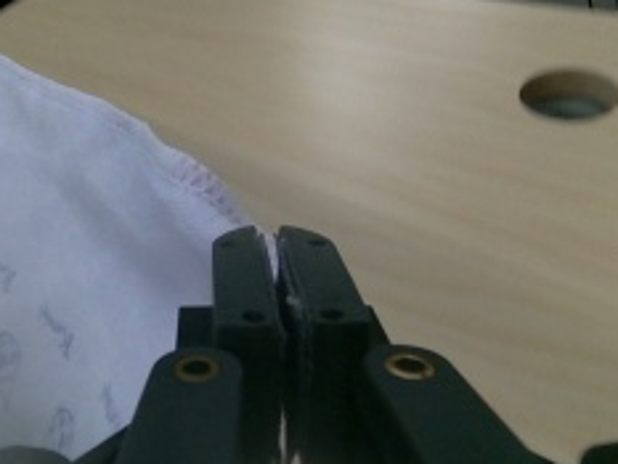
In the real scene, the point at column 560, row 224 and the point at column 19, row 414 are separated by 24.9 cm, point to point.
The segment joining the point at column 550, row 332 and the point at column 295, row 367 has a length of 19.9 cm.
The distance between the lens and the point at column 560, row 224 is 29.0 cm.
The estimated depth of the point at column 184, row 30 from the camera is 47.7 cm.
